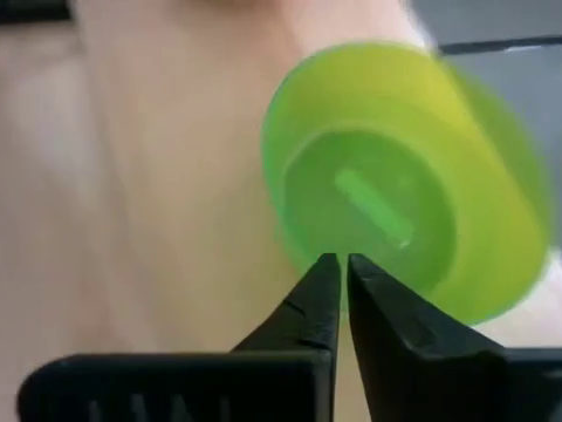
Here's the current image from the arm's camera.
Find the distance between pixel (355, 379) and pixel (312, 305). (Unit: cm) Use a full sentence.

The straight-line distance between pixel (355, 379) and pixel (312, 305) is 8.7 centimeters.

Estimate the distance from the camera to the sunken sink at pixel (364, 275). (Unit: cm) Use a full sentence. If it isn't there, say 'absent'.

absent

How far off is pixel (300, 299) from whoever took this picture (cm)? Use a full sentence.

The z-distance from the camera to pixel (300, 299) is 7.6 centimeters.

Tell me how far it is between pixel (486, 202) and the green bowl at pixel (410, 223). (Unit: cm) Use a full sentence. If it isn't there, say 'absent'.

The distance of pixel (486, 202) from the green bowl at pixel (410, 223) is about 3.4 centimeters.

